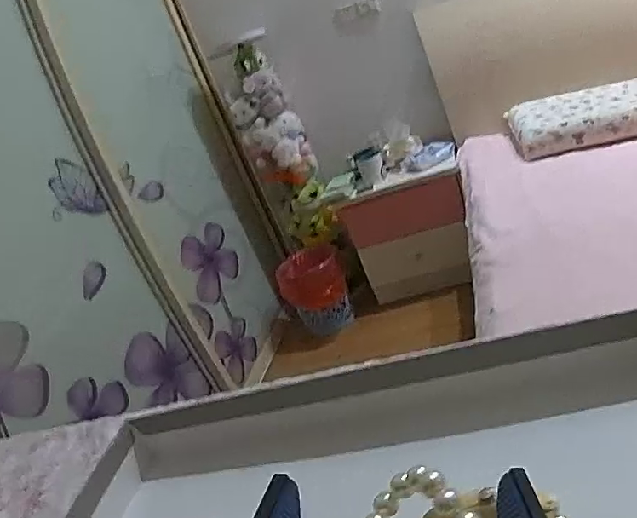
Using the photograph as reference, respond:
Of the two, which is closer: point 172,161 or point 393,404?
point 393,404

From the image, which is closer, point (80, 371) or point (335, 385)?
point (335, 385)

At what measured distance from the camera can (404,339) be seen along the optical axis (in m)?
1.751

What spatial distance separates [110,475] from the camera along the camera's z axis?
0.946 feet

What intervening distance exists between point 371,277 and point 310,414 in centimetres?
173.0

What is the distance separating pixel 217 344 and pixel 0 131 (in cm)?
99.3

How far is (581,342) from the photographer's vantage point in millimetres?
221

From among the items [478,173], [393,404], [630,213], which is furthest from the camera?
[478,173]

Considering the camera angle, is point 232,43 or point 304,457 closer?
point 304,457

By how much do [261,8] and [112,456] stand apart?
206.4 cm

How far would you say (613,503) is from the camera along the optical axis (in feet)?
0.521

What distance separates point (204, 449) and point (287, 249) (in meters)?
2.044

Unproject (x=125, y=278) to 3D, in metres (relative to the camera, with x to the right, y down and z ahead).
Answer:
(-0.564, 0.038, 1.468)

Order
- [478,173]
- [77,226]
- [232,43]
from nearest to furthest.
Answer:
[77,226], [478,173], [232,43]

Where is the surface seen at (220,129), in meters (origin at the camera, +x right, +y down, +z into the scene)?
(-0.419, -0.551, 2.166)

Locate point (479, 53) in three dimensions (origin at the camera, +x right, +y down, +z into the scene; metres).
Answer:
(0.568, -0.793, 1.809)

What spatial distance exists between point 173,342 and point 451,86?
4.402 ft

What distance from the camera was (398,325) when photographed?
1.863 meters

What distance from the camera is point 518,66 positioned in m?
1.784

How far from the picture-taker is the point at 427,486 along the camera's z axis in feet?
0.510

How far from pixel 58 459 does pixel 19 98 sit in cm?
119.4

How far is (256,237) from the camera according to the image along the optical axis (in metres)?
2.227

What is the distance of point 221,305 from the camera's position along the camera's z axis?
6.040ft
